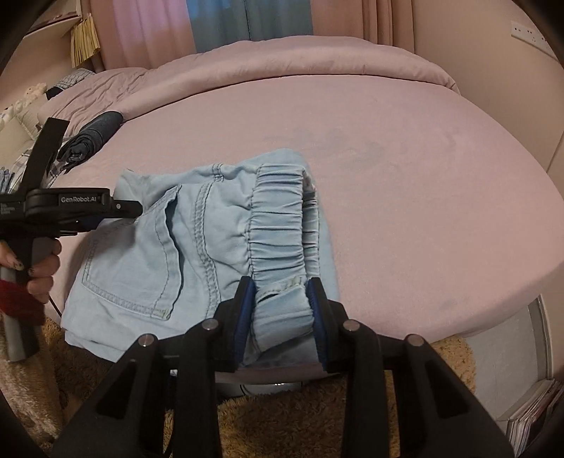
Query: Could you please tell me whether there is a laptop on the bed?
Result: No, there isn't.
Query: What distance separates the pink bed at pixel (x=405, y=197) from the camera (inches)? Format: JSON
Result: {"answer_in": 7.1}
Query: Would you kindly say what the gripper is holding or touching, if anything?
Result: The gripper's black fingers are touching a gathered part of the light blue denim garment.
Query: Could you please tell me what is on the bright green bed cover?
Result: The bed cover is pink, with denim clothing on it.
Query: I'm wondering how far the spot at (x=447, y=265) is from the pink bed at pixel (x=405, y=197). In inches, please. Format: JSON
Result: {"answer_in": 3.0}
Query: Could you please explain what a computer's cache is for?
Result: A cache keeps frequently used data close at hand so the computer can get to it more quickly.
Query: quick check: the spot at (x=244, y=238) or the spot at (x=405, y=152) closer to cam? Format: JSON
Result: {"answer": "spot at (x=244, y=238)"}
